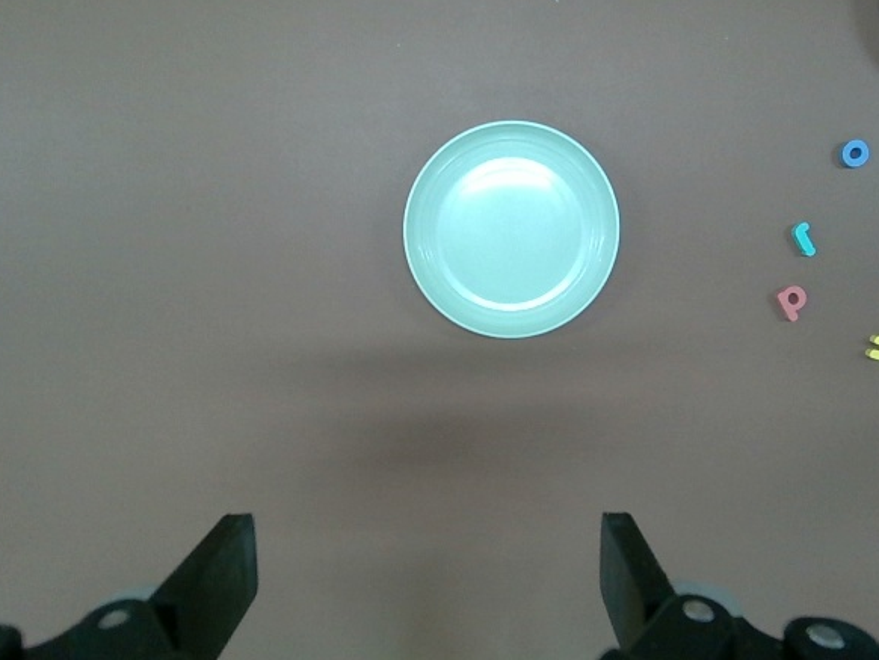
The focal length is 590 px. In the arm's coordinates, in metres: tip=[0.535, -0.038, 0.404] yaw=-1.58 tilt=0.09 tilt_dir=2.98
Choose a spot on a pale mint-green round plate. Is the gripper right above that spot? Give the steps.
Pale mint-green round plate: pixel (511, 236)
Spot straight below the gripper: (461, 296)
Gap right in the picture ≈ 0.047 m
Gap up in the picture ≈ 0.055 m
Picture right, in the arm's axes = (cos(yaw), sin(yaw)) = (cos(-1.58), sin(-1.58)) = (-0.009, -1.000)
Picture up, in the arm's axes = (-sin(yaw), cos(yaw)) = (1.000, -0.009)
Move = gap right × picture right + gap up × picture up = 0.047 × (-0.009, -1.000) + 0.055 × (1.000, -0.009) = (0.055, -0.047) m
New position = tip + move = (0.535, -0.038) + (0.055, -0.047) = (0.590, -0.085) m
Distance to move = √(0.055² + (-0.047)²) = 0.072 m
Lined up (within 0.02 m)? 0.072 ≥ 0.02, so no
